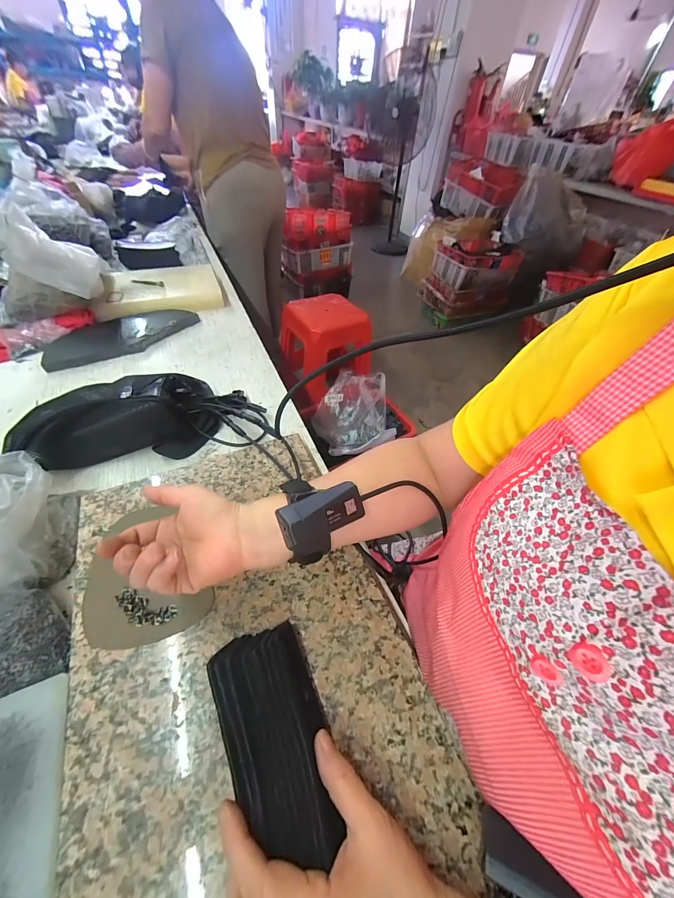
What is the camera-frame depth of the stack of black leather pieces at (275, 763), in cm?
24.6
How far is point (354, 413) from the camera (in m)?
1.21
